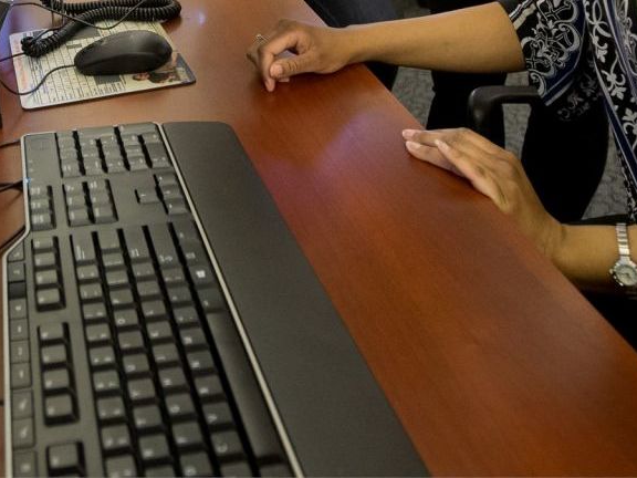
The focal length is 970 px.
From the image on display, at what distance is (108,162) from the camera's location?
2.58 feet

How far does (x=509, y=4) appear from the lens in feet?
4.21

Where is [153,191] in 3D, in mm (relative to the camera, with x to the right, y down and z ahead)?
(-127, -37, 743)

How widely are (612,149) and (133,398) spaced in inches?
87.9

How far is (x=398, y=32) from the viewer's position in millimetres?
1161

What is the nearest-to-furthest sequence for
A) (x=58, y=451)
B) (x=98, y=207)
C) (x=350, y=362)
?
(x=58, y=451) < (x=350, y=362) < (x=98, y=207)

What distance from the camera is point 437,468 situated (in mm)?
548

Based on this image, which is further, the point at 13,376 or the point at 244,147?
the point at 244,147

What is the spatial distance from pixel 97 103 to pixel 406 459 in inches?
23.2

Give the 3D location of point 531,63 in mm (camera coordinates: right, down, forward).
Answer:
(245, -209, 1234)

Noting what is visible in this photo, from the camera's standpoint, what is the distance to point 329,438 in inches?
21.0

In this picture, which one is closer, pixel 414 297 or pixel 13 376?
pixel 13 376

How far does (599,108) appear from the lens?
1.25 m

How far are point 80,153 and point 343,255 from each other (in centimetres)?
24

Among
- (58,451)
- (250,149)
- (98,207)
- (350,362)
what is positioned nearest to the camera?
(58,451)

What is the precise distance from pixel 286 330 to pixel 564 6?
713 mm

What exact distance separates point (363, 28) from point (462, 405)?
0.63 metres

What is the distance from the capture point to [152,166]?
2.57 ft

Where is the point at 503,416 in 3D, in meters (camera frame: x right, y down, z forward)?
(0.10, 0.10, 0.59)

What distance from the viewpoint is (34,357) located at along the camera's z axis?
56 centimetres

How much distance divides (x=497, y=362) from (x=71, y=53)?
687mm

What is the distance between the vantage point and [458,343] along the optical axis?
0.65m

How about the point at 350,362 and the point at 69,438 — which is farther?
the point at 350,362
